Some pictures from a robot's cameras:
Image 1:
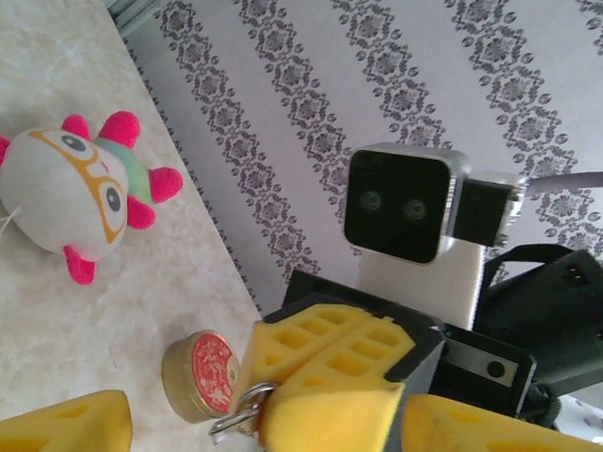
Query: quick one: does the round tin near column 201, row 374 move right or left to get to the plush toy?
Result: Left.
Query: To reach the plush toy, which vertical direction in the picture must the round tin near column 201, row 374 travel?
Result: Up.
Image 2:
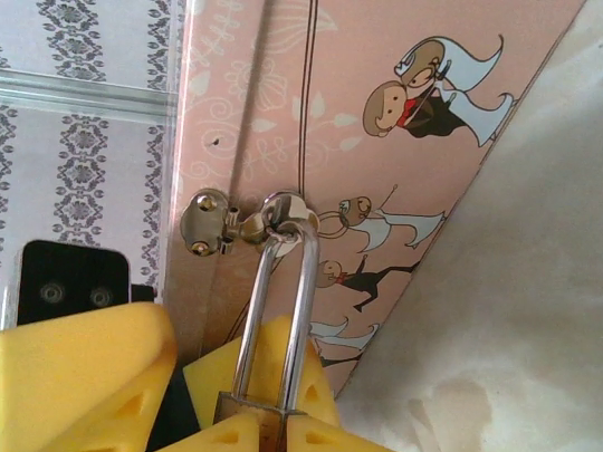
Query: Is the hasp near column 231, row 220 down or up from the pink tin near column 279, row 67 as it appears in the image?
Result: Down.
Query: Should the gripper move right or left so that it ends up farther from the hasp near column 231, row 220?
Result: Right.
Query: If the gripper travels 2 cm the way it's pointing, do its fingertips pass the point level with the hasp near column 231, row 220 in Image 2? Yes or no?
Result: No.
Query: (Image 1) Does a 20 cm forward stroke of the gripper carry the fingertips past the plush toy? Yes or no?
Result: No.
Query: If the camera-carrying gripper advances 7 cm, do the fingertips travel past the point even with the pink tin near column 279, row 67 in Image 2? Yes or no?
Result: Yes.
